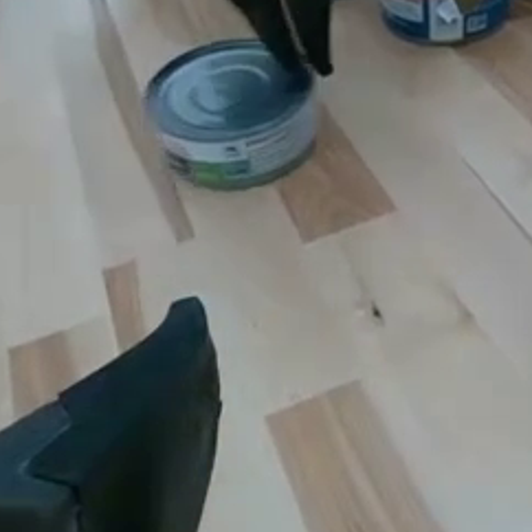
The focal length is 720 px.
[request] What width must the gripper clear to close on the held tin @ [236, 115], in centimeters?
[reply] About 7.8 centimeters, judging by the image.
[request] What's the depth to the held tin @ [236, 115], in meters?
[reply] The camera is 0.337 meters from the held tin @ [236, 115].
